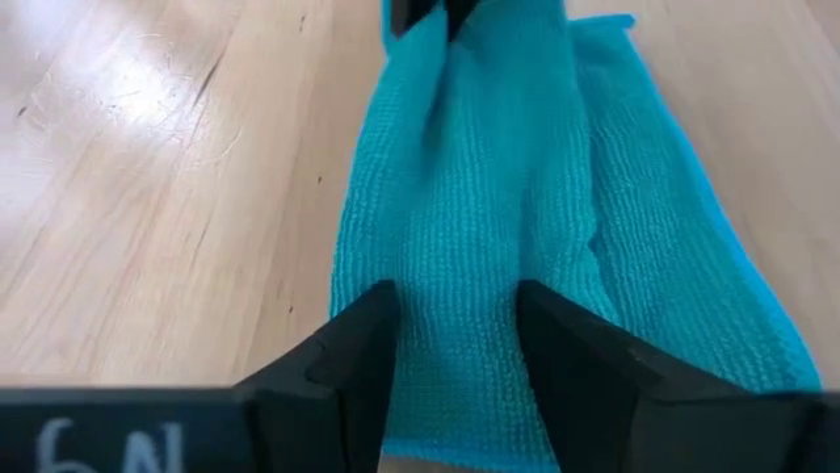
- the teal towel @ (526, 178) distance along gripper axis: 3.6 centimetres.
- wrist cam up-down from the tool axis to the teal towel @ (526, 178): Up: 2.6 centimetres.
- the teal towel @ (526, 178) lateral offset from jaws: Right: 2.3 centimetres.
